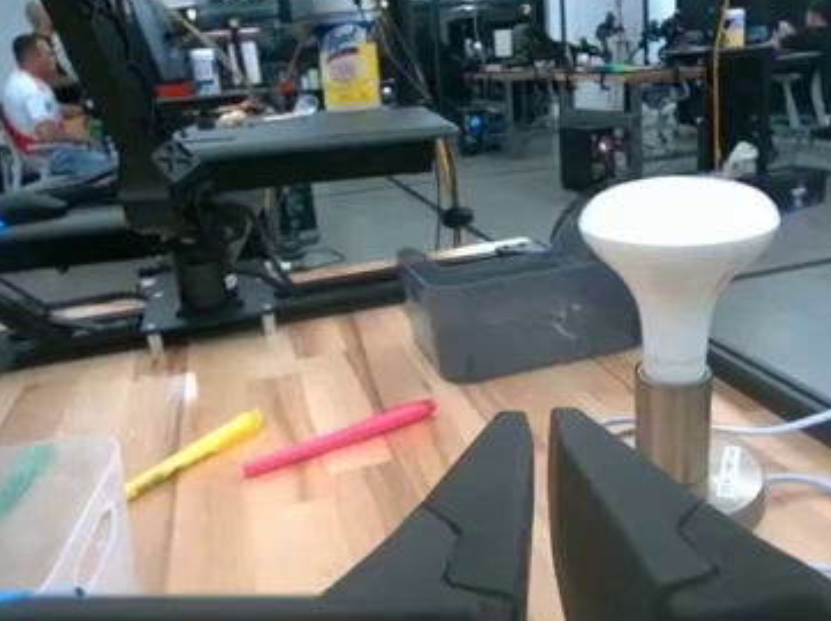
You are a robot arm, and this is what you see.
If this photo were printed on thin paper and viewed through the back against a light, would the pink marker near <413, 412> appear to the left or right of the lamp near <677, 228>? right
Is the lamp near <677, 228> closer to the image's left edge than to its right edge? no
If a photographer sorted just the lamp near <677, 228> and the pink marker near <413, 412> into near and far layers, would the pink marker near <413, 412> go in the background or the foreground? the background
